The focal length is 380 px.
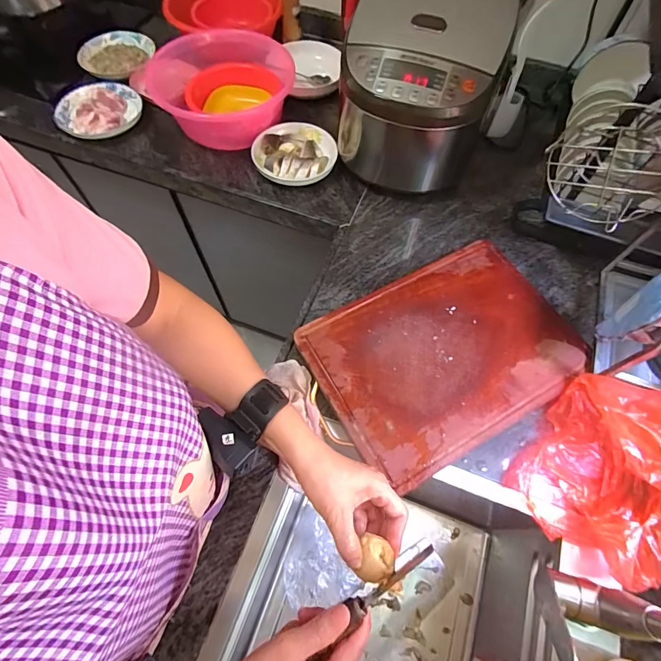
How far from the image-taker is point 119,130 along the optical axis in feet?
2.622

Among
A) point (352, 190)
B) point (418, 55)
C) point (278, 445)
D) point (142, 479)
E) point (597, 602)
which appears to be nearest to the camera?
point (142, 479)

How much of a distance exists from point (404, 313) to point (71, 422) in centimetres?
48.2

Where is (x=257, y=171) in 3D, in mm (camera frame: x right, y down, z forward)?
(-146, -318, 769)

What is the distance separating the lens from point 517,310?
0.626m

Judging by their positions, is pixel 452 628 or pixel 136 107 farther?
pixel 136 107

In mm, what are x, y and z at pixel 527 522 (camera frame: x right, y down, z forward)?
(333, 324, 647)

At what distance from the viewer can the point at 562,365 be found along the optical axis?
1.908 ft

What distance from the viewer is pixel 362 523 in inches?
15.05

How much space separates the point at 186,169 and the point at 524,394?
29.45 inches

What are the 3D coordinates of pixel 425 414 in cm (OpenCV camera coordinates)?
(13.5, 11.9, 54.3)

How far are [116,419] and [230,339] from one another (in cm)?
17.0

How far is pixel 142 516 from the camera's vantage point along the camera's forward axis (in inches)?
9.74

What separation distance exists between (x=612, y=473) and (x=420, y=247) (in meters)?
0.453

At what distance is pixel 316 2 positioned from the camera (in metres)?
0.966

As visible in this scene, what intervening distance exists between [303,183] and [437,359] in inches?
16.52

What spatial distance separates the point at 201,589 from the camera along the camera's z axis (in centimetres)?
47.0

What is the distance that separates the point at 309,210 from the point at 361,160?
0.182 metres

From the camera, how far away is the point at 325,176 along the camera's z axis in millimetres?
751

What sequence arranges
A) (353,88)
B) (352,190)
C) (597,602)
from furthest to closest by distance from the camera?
(352,190) → (353,88) → (597,602)

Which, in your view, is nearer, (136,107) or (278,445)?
(278,445)

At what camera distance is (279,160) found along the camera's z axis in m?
0.757
